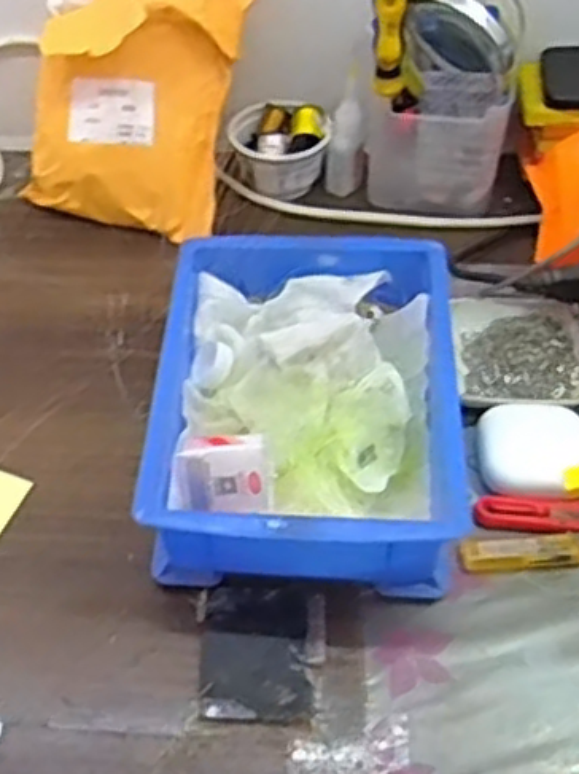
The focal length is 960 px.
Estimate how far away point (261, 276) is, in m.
0.567
